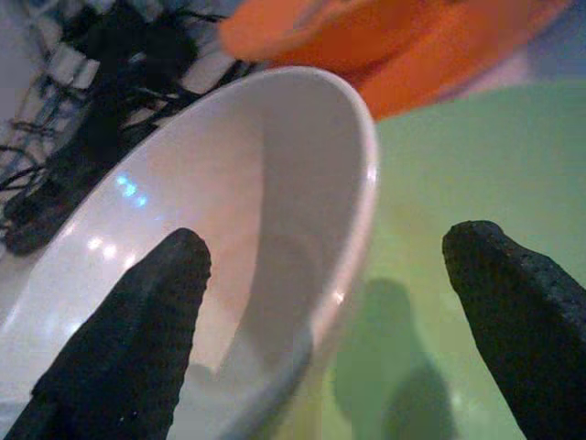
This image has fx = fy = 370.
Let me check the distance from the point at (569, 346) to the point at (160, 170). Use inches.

~6.9 in

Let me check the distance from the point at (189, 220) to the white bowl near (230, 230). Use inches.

~0.9 in

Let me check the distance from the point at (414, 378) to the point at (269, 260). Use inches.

~3.0 in

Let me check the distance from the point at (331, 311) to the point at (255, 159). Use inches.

~4.3 in

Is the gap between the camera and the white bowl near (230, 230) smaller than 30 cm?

yep

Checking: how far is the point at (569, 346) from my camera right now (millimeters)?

~58 mm

